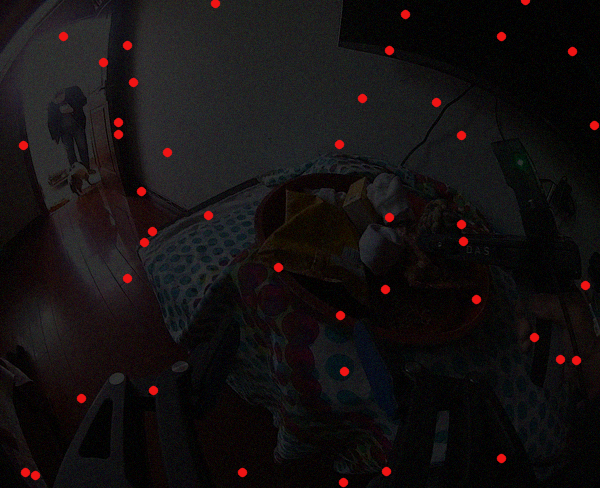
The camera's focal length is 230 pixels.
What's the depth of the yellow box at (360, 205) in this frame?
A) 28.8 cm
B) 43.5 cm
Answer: A)
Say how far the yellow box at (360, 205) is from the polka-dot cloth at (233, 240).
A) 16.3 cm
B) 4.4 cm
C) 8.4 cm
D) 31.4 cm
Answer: D)
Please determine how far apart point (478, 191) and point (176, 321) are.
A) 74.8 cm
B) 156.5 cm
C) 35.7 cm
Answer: A)
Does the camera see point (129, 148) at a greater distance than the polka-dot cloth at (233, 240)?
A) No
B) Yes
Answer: B)
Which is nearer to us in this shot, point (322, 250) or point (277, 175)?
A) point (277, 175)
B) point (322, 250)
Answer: B)
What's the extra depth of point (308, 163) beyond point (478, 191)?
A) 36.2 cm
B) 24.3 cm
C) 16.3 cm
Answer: C)
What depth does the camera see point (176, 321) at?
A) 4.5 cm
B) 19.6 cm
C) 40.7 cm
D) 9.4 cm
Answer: C)
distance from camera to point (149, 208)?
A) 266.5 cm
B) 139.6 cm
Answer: B)
